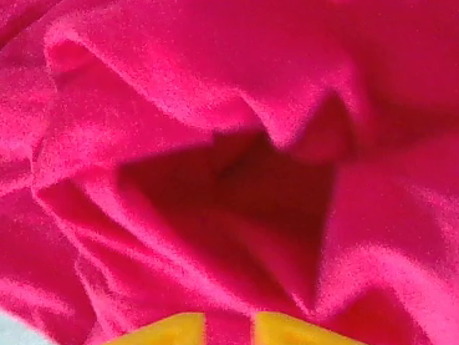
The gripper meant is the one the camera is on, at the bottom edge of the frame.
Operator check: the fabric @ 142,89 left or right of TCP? Left.
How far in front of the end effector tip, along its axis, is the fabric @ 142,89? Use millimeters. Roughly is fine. 40 millimetres.
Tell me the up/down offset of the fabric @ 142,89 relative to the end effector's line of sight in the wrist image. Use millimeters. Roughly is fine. Up 36 millimetres.
